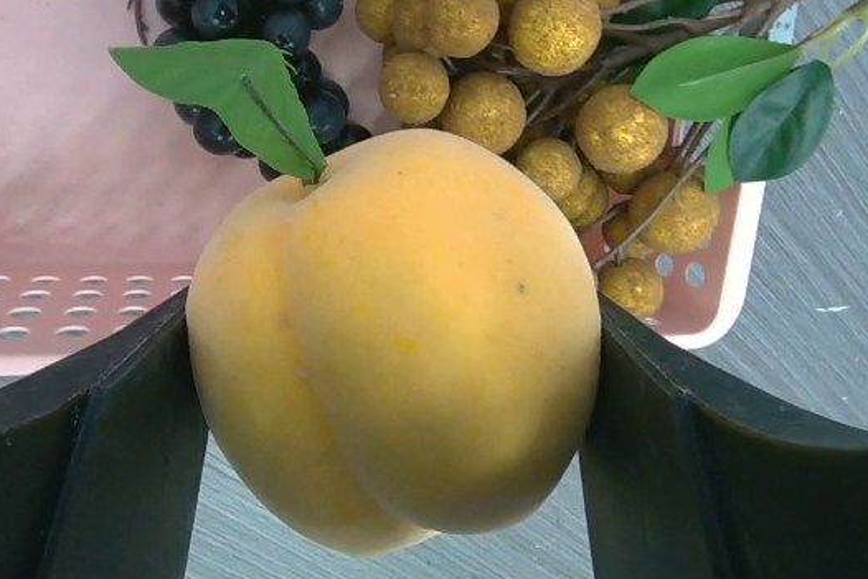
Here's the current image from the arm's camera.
> Does the yellow fruit at (396, 363) lie closer to the camera than the pink basket at (48, 203), or farther from it?
(A) farther
(B) closer
B
> State whether the yellow fruit at (396, 363) lies to the right or left of the pink basket at (48, 203) as seen in the image.
(A) right
(B) left
A
> Relative to the photo, should the pink basket at (48, 203) be pushed down or up so it arrives at the yellow fruit at (396, 363)?
(A) down
(B) up
A
